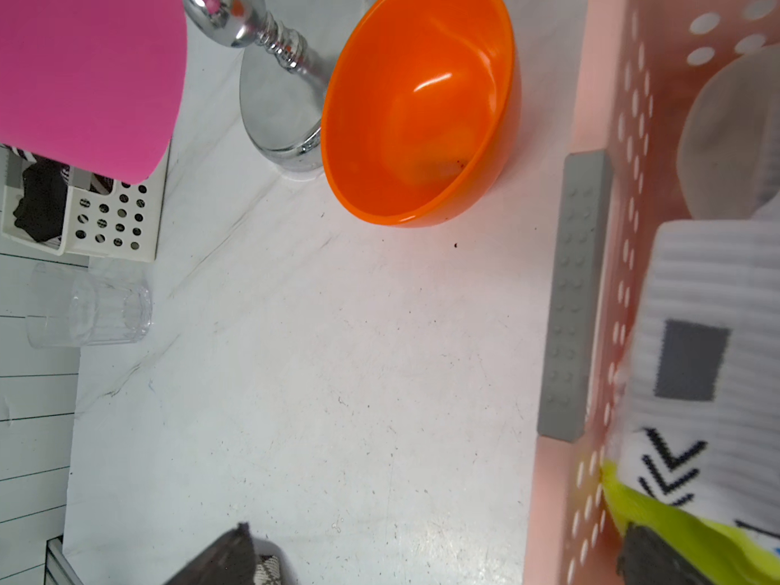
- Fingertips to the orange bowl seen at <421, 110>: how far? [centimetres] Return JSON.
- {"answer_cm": 21.2}
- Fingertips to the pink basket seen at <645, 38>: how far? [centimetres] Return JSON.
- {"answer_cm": 16.0}
